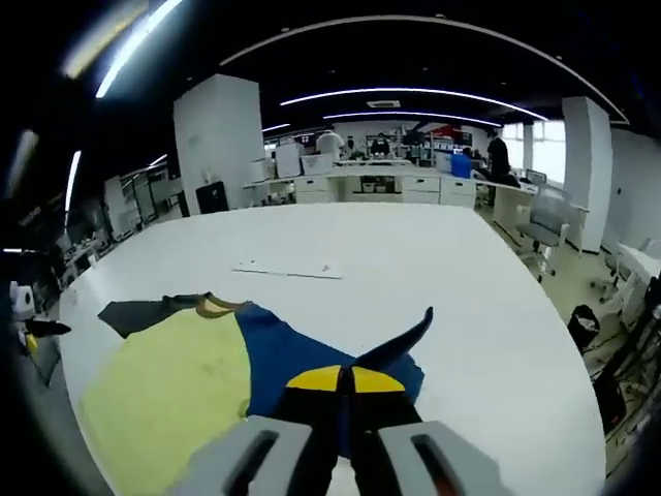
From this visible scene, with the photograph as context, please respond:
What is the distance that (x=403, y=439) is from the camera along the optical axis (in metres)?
0.05

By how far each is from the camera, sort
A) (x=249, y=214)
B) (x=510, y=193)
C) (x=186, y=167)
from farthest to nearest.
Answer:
(x=186, y=167) > (x=510, y=193) > (x=249, y=214)

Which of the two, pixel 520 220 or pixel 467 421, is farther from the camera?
pixel 520 220

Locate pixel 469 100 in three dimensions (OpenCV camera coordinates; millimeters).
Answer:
(3295, -4232, 3697)

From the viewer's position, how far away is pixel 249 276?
470 millimetres

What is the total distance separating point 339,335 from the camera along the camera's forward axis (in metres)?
0.30

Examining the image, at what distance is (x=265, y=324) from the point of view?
1.038 ft

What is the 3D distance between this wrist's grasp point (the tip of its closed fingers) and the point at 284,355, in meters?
0.18

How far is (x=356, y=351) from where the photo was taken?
0.27 metres

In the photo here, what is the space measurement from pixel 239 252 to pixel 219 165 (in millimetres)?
2536

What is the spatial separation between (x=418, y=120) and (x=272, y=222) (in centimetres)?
648.0

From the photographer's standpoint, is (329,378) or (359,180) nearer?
(329,378)

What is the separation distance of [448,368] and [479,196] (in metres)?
4.71

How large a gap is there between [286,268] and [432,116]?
687.4 centimetres

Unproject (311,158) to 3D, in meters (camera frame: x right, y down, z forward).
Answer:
(-0.334, -1.160, 2.175)

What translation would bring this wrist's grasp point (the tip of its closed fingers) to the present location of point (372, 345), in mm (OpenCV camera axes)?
(30, 56, 154)

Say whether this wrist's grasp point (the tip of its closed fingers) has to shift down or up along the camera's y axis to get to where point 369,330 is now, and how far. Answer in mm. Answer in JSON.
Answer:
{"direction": "down", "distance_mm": 41}

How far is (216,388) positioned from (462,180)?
2.39 meters

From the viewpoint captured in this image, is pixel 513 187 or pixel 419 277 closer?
pixel 419 277

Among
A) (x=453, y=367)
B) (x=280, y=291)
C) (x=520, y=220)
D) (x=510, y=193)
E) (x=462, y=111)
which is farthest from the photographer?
(x=462, y=111)

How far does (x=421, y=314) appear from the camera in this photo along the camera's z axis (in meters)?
0.32

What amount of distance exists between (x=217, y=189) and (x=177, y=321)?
2.58 meters

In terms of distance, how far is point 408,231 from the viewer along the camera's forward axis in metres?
0.63

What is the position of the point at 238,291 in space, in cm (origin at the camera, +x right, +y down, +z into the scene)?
(-21.6, 5.7, 41.6)

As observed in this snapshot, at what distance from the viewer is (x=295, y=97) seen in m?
3.87

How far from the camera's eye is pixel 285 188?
321.5 cm

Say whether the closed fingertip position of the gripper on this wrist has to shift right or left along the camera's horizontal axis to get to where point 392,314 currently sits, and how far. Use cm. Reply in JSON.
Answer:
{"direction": "right", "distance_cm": 6.9}
